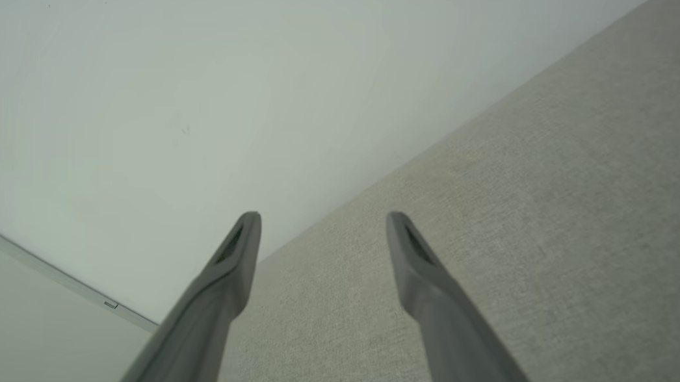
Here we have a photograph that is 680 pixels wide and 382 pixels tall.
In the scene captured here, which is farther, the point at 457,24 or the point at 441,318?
the point at 457,24

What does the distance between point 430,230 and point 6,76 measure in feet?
2.669

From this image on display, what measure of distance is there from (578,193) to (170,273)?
35.28 inches

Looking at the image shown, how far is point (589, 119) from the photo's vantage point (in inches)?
10.38

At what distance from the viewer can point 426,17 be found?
0.499 meters

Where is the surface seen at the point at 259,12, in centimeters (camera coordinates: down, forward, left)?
(-28.4, 50.5, 12.8)

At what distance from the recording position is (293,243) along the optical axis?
1.683ft

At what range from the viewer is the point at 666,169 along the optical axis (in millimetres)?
195

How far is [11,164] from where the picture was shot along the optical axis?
66.4 cm

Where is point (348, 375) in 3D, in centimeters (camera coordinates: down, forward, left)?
(14.3, 24.1, -0.7)

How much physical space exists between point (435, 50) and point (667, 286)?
17.96 inches

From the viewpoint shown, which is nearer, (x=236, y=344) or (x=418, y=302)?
(x=418, y=302)

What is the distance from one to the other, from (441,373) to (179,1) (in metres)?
0.619

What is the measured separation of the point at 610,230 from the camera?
19.1cm

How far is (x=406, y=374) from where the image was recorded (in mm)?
210

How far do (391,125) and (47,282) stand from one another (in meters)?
1.012

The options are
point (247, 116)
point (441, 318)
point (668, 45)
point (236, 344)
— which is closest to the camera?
point (441, 318)

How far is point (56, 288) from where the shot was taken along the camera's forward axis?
817 mm

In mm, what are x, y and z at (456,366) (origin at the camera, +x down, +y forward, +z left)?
(34, 62, -23)

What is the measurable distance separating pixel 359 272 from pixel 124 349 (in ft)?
3.075

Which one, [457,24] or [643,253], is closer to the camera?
[643,253]

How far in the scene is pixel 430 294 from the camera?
7.6cm

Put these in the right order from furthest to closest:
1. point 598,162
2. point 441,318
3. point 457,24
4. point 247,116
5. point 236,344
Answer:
1. point 247,116
2. point 457,24
3. point 236,344
4. point 598,162
5. point 441,318
